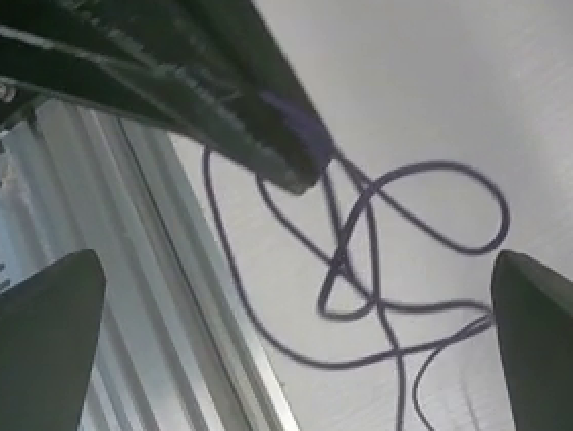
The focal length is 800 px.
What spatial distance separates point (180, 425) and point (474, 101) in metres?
0.229

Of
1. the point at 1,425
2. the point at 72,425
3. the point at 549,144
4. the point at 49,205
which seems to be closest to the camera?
the point at 1,425

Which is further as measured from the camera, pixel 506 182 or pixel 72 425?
pixel 506 182

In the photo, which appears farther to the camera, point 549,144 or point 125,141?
point 125,141

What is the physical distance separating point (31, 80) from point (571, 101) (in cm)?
25.5

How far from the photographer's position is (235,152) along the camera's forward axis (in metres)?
0.164

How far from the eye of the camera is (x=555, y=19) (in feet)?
1.157

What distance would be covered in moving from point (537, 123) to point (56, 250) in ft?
0.937

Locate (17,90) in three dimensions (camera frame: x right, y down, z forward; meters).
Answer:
(-0.164, -0.076, 0.484)

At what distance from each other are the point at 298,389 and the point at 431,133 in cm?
14.3

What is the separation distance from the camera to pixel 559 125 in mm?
350

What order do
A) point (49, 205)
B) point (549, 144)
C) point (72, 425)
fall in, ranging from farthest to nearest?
point (49, 205) > point (549, 144) > point (72, 425)

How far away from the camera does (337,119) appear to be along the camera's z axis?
0.399m

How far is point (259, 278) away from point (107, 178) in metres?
0.116

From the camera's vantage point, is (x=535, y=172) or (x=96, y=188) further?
(x=96, y=188)

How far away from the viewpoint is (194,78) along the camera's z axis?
0.148 metres

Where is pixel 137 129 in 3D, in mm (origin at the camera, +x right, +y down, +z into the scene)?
(-85, -49, 455)

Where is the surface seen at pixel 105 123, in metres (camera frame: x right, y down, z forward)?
(-0.106, -0.054, 0.466)

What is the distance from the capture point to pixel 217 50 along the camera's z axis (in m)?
0.147

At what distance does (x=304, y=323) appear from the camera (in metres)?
0.403

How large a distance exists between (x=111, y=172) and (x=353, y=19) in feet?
0.550

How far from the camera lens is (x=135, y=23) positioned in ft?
0.452

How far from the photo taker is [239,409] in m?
0.417
